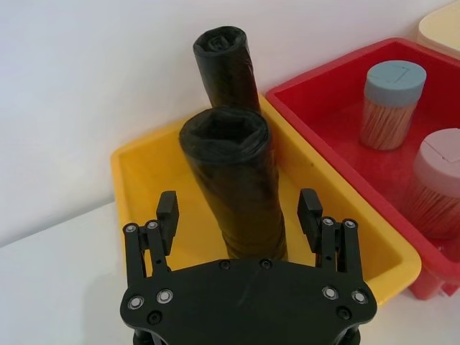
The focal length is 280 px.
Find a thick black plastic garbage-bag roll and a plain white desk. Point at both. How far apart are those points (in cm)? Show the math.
Thick black plastic garbage-bag roll: at (233, 173), depth ≈ 13.8 cm
Plain white desk: at (50, 288), depth ≈ 30.4 cm
Difference across the image ≈ 23.3 cm
Depth difference = 30.4 − 13.8 = 16.6 cm
Straight-line distance = √(difference across the image² + depth difference²) = √(23.3² + 16.6²) = 28.6 cm
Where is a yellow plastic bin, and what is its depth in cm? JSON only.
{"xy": [144, 180], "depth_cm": 34.7}
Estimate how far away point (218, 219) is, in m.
0.19
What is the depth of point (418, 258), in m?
0.17
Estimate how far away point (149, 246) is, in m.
0.15
